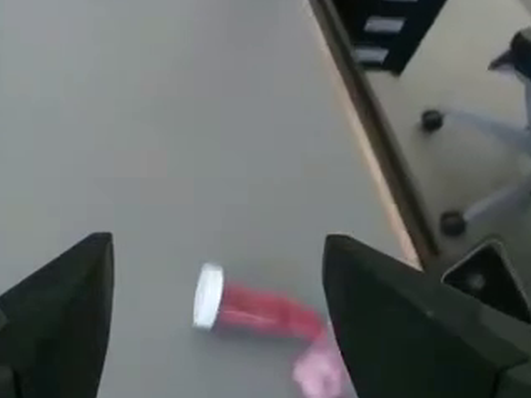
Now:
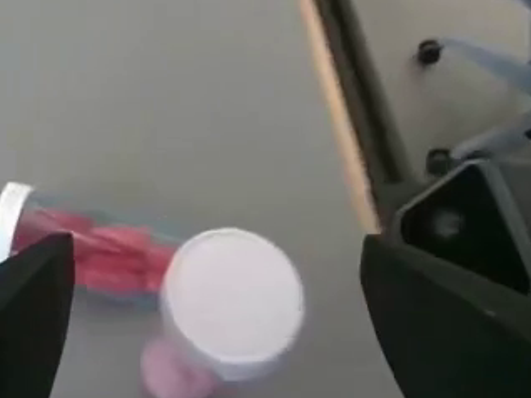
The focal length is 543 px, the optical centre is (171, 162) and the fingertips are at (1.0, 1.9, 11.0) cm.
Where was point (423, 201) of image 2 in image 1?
[456, 269]
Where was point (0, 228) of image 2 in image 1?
[208, 300]
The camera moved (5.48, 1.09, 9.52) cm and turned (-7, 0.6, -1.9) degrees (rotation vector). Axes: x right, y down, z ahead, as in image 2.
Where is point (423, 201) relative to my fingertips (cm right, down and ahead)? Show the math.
Same point in image 1: (456, 269)
Lens distortion: small, but the parallax is too slight for a reliable depth
Depth by eye ≈ 16.1 cm
Right of the camera = (x - centre x) * depth / focal length = (423 - 171) * 16.1 / 543 = 7.5 cm
Down from the camera = (y - centre y) * depth / focal length = (201 - 162) * 16.1 / 543 = 1.2 cm
From the fingertips = (right, down, depth) - fingertips = (7.5, 1.2, 16.1) - (1.0, 1.9, 11.0) = (6.5, -0.7, 5.1) cm
Between the fingers? no
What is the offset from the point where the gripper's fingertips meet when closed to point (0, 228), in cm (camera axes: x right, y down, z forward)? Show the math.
Same point in image 1: (208, 300)
Lens distortion: small
Without the rotation = (208, 300) rotated by (7, -0.6, 1.9) degrees = (198, 232)
Shift in x = 198 - 0 = 198 px
Pixels from centre = 198 - 171 = 27 px
Depth = (focal length * move right - pixels from centre * move ahead) / shift = (543 * 5.48 - 27 * 9.52) / 198 = (2975.64 - 257.04) / 198 = 2718.6 / 198 = 13.7 cm
Right of the camera = (x - centre x) * depth / focal length = (0 - 171) * 13.7 / 543 = -4.3 cm
Down from the camera = (y - centre y) * depth / focal length = (228 - 162) * 13.7 / 543 = 1.7 cm
From the fingertips = (right, down, depth) - fingertips = (-4.3, 1.7, 13.7) - (1.0, 1.9, 11.0) = (-5.3, -0.2, 2.7) cm
Between the fingers? no
